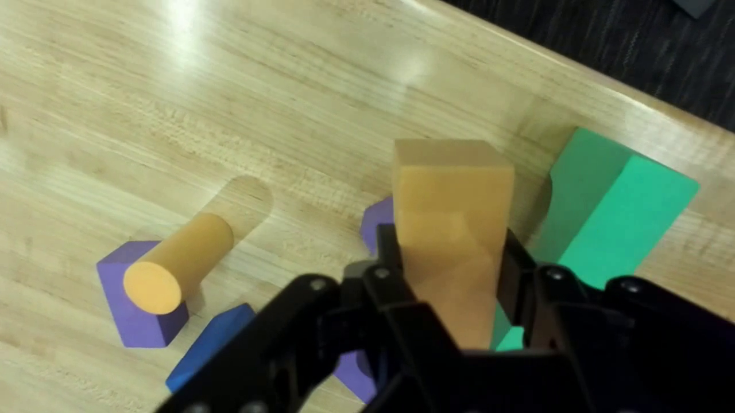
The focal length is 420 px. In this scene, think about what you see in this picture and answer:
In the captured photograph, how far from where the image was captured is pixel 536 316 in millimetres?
123

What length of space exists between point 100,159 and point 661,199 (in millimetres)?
366

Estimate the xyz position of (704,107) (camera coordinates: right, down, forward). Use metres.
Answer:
(0.861, -0.254, 1.080)

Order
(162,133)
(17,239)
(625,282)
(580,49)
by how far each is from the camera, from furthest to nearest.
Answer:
(580,49), (17,239), (162,133), (625,282)

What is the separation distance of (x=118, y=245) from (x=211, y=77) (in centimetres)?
16.8

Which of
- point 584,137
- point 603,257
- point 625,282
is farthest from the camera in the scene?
point 584,137

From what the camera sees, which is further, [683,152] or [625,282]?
[683,152]

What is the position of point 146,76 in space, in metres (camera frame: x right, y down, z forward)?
(-0.154, -0.090, 0.293)

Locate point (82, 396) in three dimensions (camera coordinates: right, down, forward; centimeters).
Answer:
(-28.5, 19.0, 42.1)

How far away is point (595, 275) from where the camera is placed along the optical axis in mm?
220

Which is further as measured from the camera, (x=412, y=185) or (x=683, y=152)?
(x=683, y=152)

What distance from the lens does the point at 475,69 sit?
0.861 feet

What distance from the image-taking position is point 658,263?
29.4cm

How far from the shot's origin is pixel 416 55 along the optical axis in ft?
0.867

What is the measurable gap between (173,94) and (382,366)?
26.4 cm

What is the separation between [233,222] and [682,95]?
1.212 metres

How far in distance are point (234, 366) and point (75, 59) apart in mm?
306

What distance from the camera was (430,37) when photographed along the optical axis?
25.9 centimetres

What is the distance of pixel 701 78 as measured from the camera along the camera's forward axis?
106.0cm

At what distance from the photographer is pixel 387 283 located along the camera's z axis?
120 mm

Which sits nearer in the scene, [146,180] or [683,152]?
[683,152]

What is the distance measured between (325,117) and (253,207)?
9.1 centimetres

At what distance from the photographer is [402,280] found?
4.84 inches
